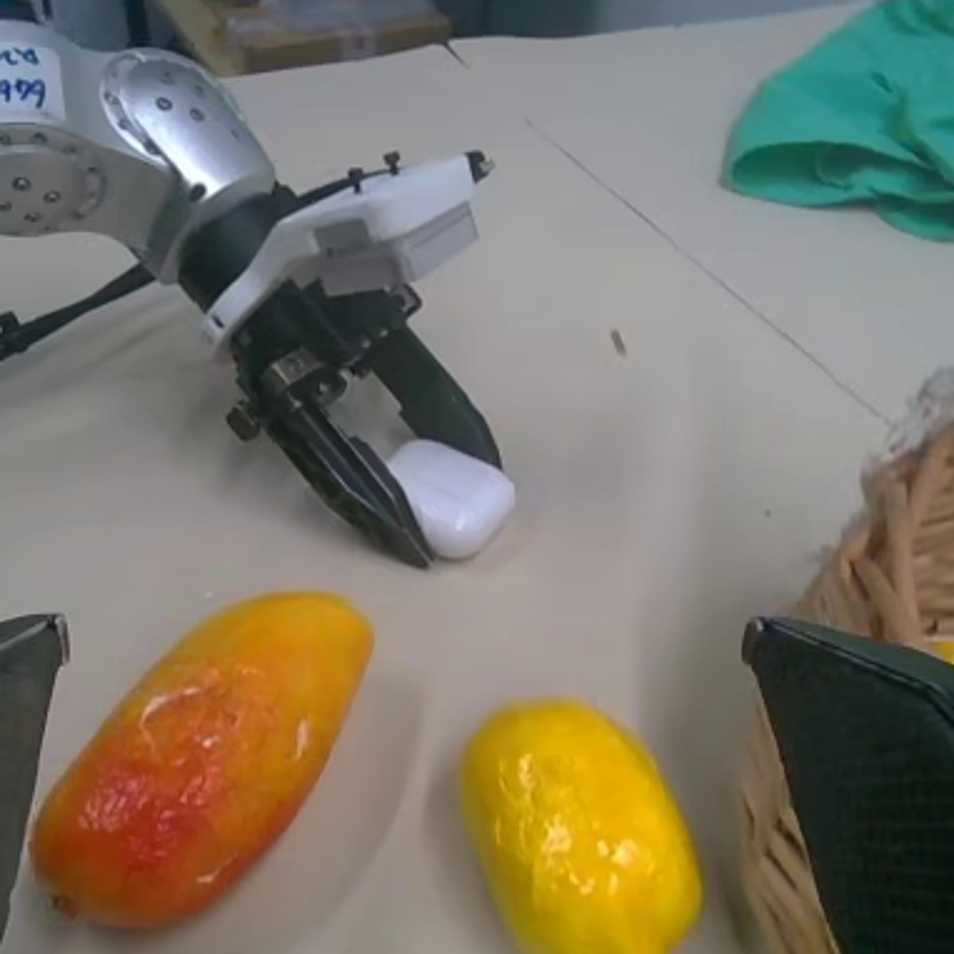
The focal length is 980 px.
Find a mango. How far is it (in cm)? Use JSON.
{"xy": [201, 767], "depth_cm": 22.9}
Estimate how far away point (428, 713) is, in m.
0.294
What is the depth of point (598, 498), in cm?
36.2
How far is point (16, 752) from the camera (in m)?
0.087
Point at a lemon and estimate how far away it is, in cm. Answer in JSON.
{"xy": [573, 822], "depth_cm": 22.1}
